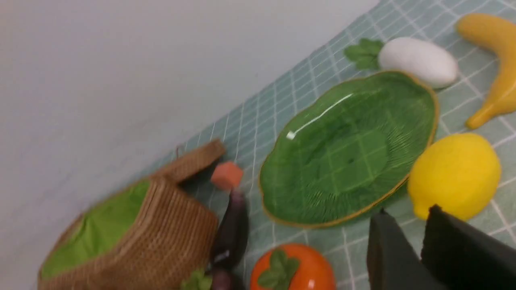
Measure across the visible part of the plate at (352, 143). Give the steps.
Real size ~ 24.1 cm
Edges: (268, 213), (429, 88)
Size in the image = sqrt((429 - 268)**2 + (213 - 88)**2) = 204 px
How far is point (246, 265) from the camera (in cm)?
47.7
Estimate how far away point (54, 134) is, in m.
0.858
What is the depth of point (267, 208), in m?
0.480
